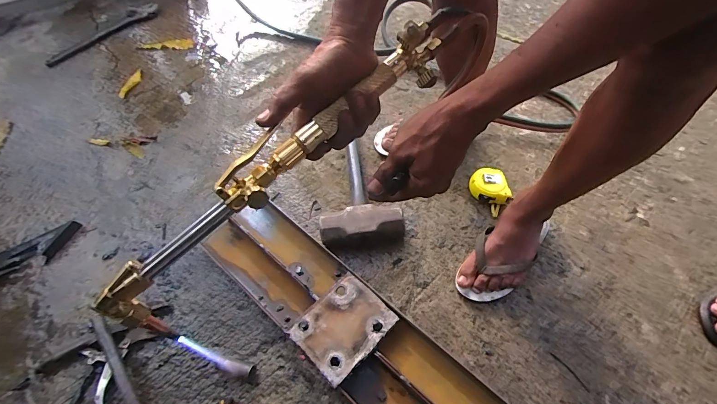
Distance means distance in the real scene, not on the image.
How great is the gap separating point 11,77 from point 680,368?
1644 millimetres

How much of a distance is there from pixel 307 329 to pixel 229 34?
929 mm

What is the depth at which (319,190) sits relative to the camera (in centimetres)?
76.2

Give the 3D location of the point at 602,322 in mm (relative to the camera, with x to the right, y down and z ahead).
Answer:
(420, 206, 585)

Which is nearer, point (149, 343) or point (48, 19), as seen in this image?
point (149, 343)

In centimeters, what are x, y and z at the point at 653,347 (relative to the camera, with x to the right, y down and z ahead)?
(49.0, 24.1, 56.1)

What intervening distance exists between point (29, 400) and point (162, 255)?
46.2 cm

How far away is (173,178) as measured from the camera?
31.69 inches

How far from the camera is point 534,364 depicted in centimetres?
55.1

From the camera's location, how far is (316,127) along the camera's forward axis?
381mm

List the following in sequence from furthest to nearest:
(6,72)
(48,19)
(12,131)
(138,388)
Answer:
(48,19), (6,72), (12,131), (138,388)

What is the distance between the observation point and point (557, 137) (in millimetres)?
855

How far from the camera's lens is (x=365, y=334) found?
55.9 cm

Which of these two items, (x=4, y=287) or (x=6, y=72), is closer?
(x=4, y=287)

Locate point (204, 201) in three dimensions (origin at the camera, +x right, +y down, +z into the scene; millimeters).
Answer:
(-329, -2, 776)

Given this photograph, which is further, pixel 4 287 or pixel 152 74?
pixel 152 74

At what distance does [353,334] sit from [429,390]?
0.481 feet

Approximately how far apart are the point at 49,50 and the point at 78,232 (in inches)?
26.77

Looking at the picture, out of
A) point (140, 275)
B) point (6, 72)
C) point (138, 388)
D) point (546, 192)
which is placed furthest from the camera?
point (6, 72)

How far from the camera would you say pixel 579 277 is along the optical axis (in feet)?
2.079

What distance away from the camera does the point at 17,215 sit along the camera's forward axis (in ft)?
2.481

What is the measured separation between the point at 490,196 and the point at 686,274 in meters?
0.388

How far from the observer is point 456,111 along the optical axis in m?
0.318
